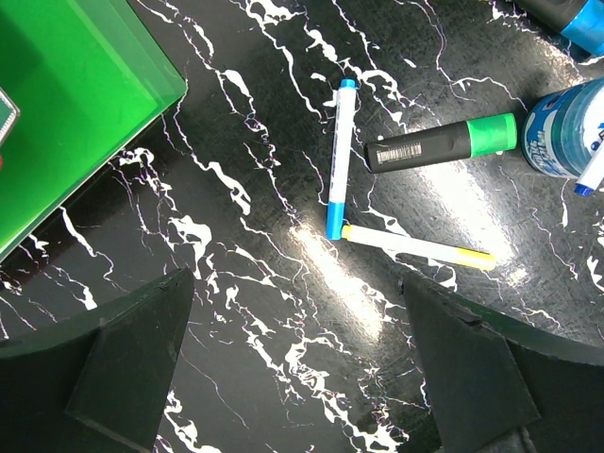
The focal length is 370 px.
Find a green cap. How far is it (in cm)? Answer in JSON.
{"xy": [494, 134], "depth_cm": 26.3}
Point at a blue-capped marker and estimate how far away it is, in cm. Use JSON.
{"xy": [346, 93], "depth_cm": 27.5}
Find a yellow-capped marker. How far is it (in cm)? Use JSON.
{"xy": [397, 243], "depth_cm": 29.8}
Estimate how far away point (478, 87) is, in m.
0.273
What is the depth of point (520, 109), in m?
0.272
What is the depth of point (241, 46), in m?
0.285
